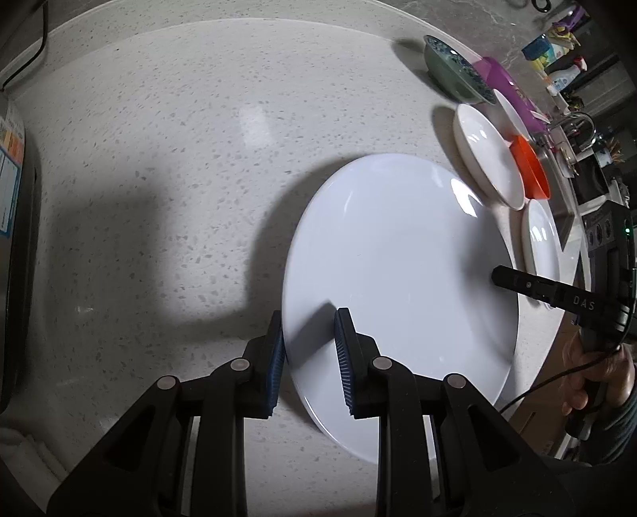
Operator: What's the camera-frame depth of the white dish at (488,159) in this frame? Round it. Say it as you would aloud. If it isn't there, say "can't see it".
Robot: twenty-five centimetres
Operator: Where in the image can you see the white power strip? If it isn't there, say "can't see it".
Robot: can't see it
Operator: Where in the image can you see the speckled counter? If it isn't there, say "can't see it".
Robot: (159,159)
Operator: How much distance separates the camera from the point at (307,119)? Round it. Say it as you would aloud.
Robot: seventeen centimetres
